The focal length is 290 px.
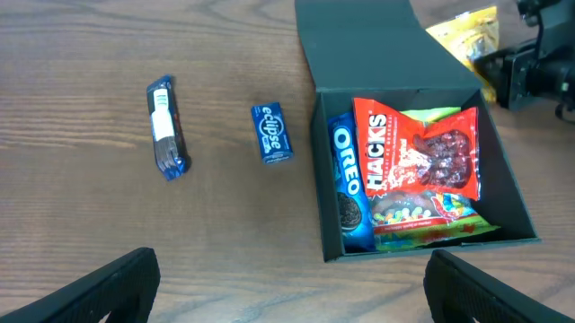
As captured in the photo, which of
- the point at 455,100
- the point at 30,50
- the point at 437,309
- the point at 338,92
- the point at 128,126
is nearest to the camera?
the point at 437,309

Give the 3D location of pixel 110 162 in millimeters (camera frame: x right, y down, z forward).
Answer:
(-228, 1, 367)

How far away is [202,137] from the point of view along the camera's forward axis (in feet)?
1.271

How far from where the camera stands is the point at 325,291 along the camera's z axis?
1.064 feet

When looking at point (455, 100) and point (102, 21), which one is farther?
point (102, 21)

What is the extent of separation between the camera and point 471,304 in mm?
72

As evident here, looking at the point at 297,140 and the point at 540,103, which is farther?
the point at 540,103

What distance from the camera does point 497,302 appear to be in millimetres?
63

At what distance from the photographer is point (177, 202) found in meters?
0.353

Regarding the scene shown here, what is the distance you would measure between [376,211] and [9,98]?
509mm

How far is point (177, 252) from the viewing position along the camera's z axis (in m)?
0.331

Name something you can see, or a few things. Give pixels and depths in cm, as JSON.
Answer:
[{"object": "dark wrapped bar", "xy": [166, 139], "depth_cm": 35.4}, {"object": "small blue Eclipse box", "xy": [272, 133], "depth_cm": 36.8}]

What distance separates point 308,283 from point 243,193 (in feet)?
0.428

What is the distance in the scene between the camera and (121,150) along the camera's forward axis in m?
0.375

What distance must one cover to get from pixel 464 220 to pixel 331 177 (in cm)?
17.2

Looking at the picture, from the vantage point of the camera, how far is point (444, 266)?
8.5 cm

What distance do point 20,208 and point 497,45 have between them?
0.696 m

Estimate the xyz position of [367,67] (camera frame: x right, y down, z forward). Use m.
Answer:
(0.099, -0.120, 0.372)
